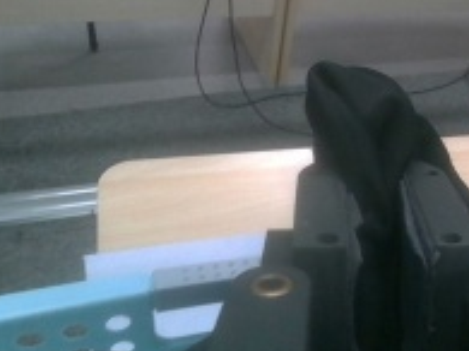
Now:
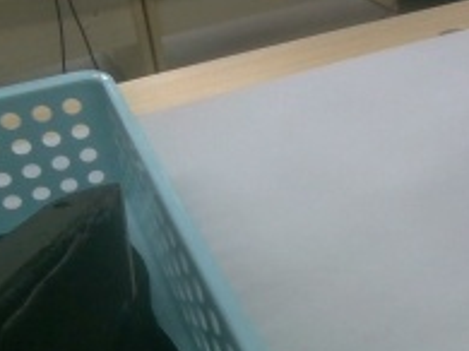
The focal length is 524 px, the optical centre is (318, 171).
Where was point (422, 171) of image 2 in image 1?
out of view
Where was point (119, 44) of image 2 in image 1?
[255, 13]
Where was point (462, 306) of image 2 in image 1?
out of view
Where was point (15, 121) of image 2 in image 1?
hidden
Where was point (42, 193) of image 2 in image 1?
hidden
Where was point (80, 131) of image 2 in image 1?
hidden
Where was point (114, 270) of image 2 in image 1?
on the gripper
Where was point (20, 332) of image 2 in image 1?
on the gripper
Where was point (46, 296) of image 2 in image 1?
on the gripper
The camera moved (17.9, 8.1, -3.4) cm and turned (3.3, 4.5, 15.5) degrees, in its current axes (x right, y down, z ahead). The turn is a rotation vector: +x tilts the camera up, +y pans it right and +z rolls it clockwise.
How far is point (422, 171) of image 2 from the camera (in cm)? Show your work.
Same point in image 1: out of view, so can't triangulate
Depth by eye ≈ 34.8 cm
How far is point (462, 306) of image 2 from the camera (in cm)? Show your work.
Same point in image 1: out of view, so can't triangulate
Depth by eye ≈ 26.2 cm
